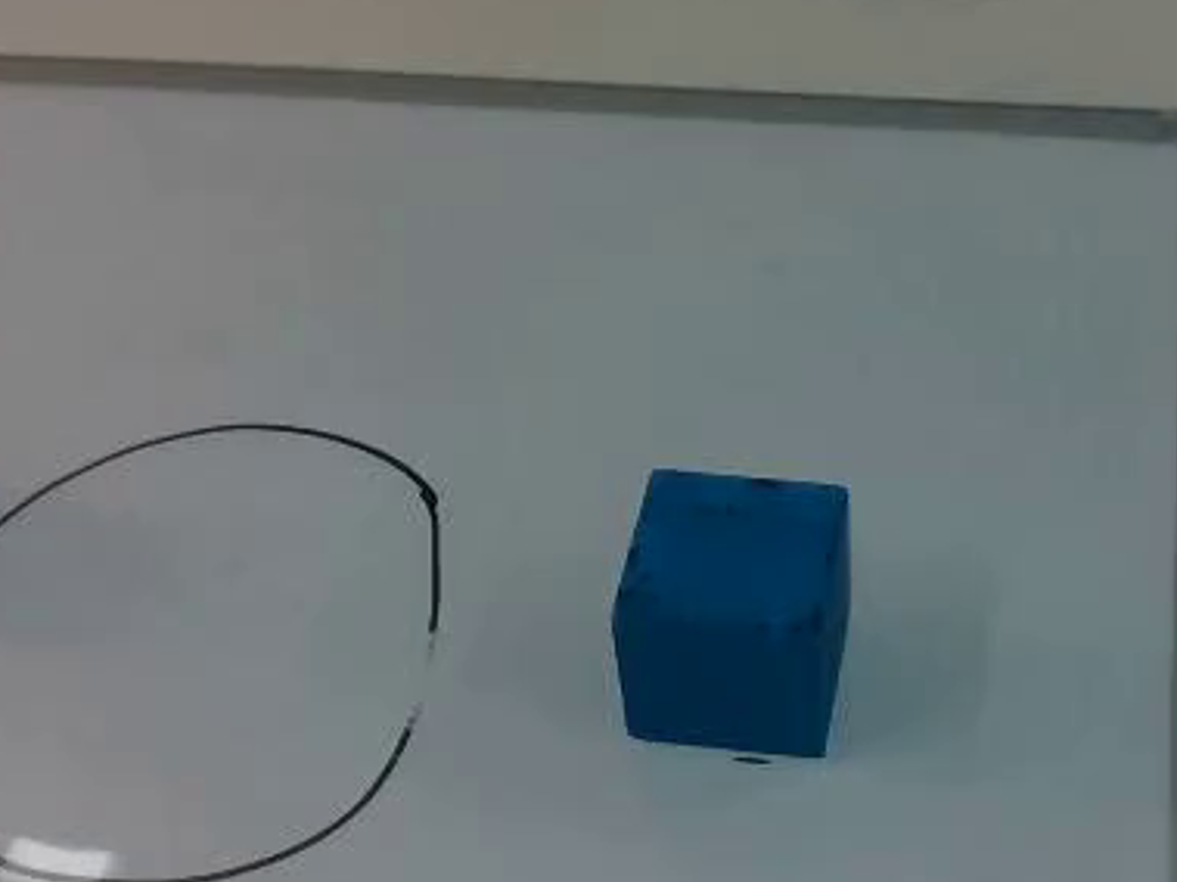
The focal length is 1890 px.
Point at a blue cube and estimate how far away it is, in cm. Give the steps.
Pixel: (731, 619)
Edges: (717, 747), (743, 475)
Span in the image = √((743 − 717)² + (747 − 475)²) = 273 px
Real span ≈ 6.9 cm
Depth = focal length × real span / span in the image = 1890 × 6.9 / 273 = 47.8 cm
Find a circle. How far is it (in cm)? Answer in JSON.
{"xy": [156, 681], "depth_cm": 50.2}
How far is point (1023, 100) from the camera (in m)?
0.675
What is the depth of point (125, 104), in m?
0.674
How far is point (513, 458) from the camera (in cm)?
55.4
